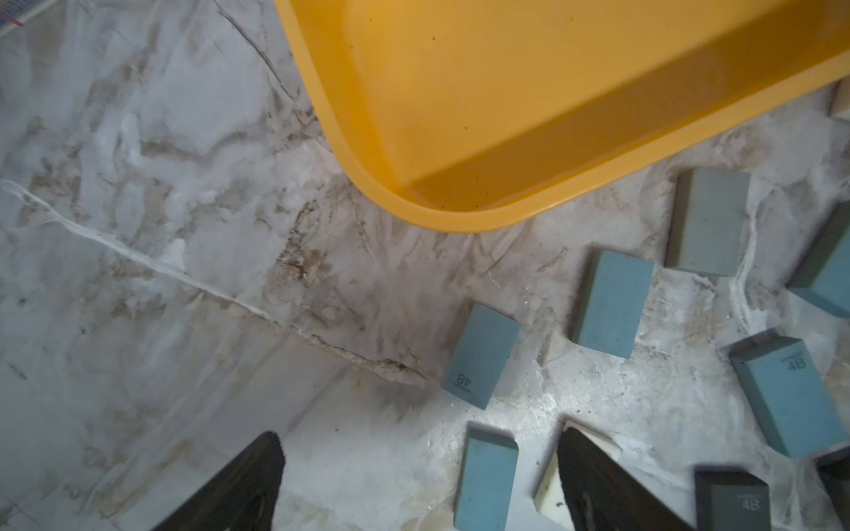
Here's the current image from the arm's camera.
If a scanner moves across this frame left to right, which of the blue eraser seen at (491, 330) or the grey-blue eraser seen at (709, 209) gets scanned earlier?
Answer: The blue eraser.
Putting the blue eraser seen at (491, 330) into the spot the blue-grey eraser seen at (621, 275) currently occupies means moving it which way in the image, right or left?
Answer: Right.
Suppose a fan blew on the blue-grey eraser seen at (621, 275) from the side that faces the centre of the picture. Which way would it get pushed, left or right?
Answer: Right.
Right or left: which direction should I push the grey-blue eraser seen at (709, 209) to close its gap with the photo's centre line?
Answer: Left.
